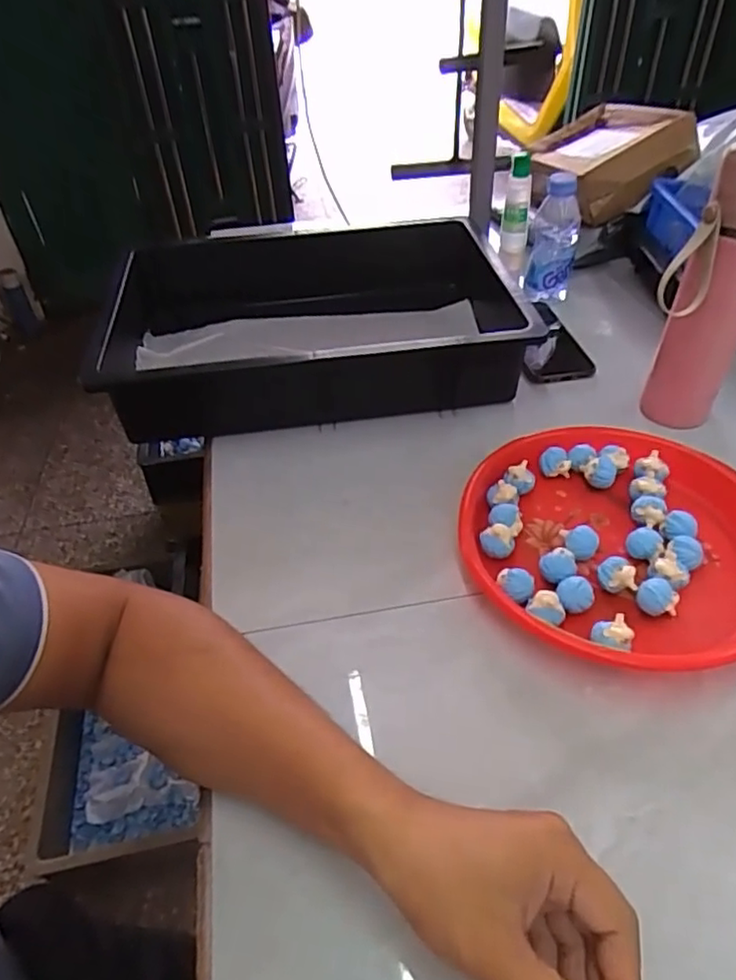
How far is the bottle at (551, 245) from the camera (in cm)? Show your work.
Edge pixels: (568, 172), (540, 302)
Real size ≈ 16.7 cm
Apparent size = sqrt((568 - 540)^2 + (302 - 172)^2) = 133 px
Focal length ≈ 630 px
Distance = focal length * real size / apparent size = 630 * 16.7 / 133 = 79.1 cm
